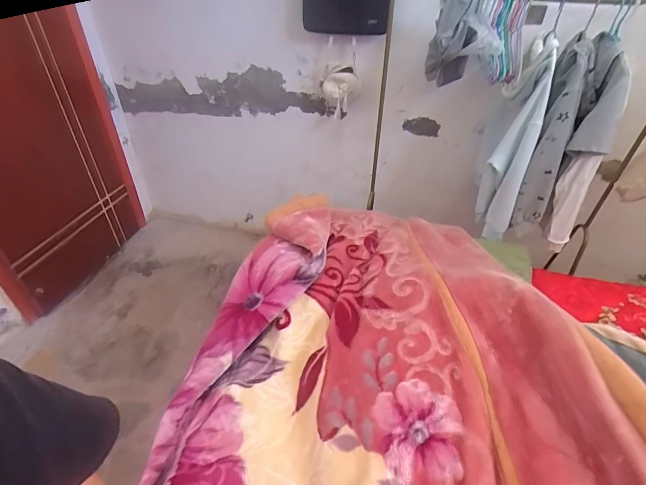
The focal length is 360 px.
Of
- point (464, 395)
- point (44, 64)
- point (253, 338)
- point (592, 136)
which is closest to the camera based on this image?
point (464, 395)

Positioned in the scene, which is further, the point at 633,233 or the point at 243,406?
the point at 633,233

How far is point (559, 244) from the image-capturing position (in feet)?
4.552

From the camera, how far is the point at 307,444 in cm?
81.9

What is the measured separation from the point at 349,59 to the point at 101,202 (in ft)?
4.684

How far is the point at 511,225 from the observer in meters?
1.400

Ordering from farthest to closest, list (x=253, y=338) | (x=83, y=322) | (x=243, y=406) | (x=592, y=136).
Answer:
1. (x=83, y=322)
2. (x=592, y=136)
3. (x=253, y=338)
4. (x=243, y=406)

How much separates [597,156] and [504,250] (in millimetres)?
414

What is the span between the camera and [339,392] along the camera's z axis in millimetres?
830

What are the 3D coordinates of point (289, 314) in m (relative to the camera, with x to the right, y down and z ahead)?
(-0.097, 0.209, 1.037)

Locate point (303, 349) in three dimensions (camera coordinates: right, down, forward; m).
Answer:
(-0.054, 0.298, 1.004)

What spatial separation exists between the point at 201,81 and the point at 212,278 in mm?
1006

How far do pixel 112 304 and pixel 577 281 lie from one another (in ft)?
6.784

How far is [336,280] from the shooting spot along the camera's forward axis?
1.107 m

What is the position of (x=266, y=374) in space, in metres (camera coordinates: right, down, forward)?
(-0.152, 0.355, 0.963)

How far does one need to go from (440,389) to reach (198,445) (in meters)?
0.565

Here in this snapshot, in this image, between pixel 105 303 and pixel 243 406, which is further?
pixel 105 303

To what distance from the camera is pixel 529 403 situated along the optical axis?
2.165ft

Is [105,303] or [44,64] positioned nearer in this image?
[44,64]

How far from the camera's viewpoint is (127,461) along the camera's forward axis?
1.331m

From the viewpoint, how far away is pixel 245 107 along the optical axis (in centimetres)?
168.7

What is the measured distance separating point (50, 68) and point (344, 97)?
1271 mm

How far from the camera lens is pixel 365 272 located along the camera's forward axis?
3.618ft
